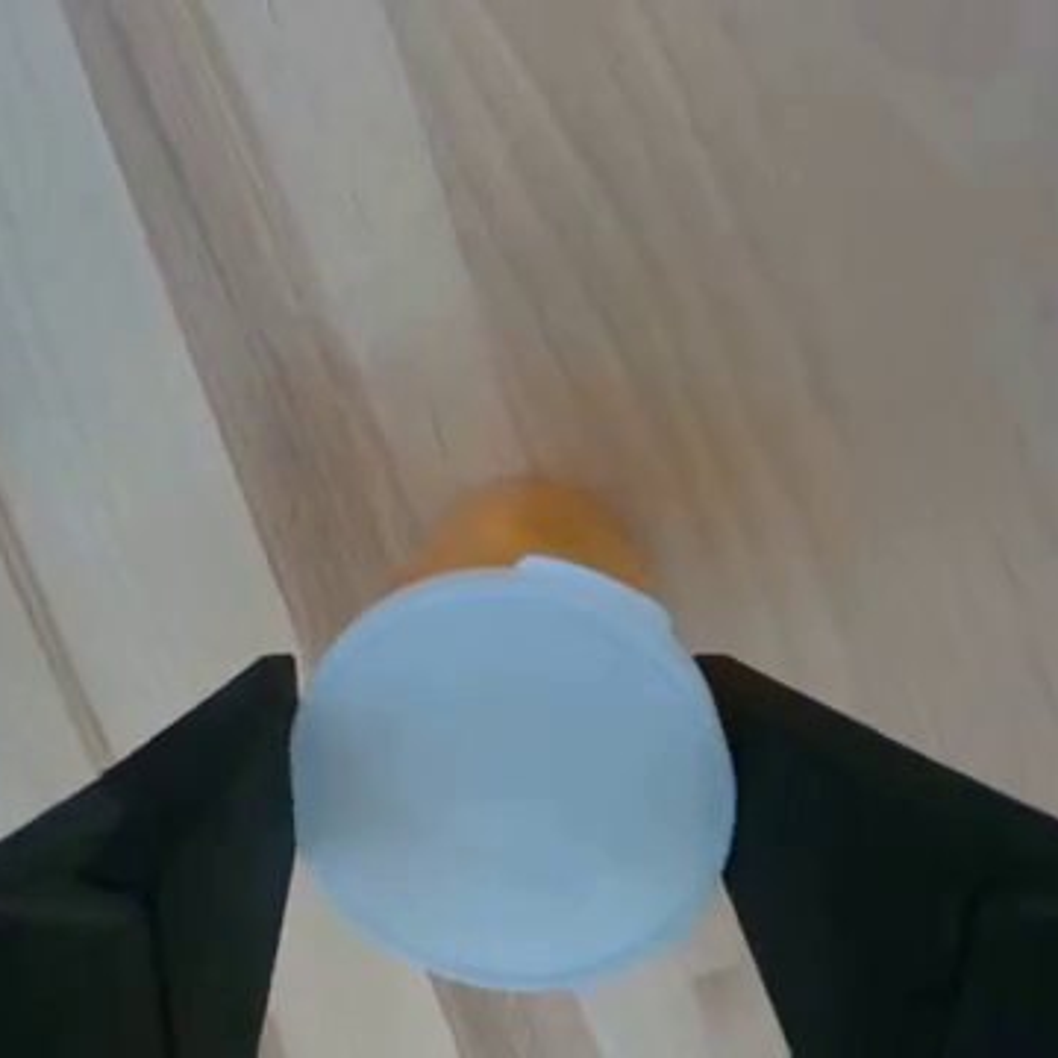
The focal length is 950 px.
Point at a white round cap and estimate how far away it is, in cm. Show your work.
Location: (512, 771)
Endpoints: (474, 572), (549, 986)
Size in the image = sqrt((549 - 474)^2 + (986 - 572)^2) = 421 px
Real size: about 4.5 cm
Distance = focal length * real size / size in the image = 950 * 4.5 / 421 = 10.2 cm
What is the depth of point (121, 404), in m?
0.161
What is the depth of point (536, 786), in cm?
9.6
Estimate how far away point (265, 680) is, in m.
0.100
